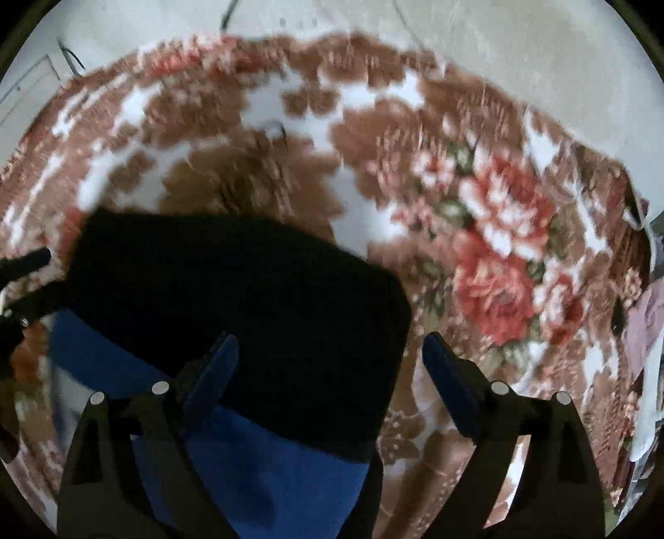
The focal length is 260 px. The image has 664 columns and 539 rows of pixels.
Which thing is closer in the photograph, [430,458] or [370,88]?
[430,458]

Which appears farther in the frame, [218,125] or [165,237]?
[218,125]

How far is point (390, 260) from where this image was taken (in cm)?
23.8

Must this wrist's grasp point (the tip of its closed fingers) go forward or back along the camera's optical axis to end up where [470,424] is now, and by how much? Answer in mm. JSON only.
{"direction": "back", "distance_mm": 65}

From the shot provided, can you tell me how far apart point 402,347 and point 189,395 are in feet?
0.56

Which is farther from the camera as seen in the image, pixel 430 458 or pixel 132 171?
pixel 132 171

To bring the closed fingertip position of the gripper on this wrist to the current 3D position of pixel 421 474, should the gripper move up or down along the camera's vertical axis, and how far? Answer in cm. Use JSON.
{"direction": "down", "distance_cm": 14.6}

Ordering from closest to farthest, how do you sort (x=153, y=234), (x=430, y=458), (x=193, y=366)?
(x=193, y=366)
(x=430, y=458)
(x=153, y=234)

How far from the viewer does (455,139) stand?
0.29 meters

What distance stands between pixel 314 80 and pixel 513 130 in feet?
1.09

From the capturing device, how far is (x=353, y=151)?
0.28 m

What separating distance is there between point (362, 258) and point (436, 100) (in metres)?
0.29

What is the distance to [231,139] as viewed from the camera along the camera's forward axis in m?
0.28

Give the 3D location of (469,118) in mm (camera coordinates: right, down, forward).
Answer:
(211, -231, 300)

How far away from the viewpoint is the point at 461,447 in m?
0.17

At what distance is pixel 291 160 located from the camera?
0.27 meters

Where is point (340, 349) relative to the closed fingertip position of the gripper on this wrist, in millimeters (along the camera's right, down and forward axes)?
(5, 24, 55)

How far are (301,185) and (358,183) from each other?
61 mm

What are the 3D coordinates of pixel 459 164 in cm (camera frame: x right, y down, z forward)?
(17.1, -14.0, 29.1)

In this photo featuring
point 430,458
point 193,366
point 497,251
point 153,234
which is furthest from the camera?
point 497,251

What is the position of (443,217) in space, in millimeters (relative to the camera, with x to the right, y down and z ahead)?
(126, -58, 266)

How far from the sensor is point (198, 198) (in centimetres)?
23.8

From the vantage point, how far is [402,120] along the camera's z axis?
295mm

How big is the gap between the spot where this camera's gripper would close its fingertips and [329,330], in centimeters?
6.3

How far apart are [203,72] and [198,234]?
13.14 inches

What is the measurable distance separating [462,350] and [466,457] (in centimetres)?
10.8

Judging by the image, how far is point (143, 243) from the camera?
0.651ft
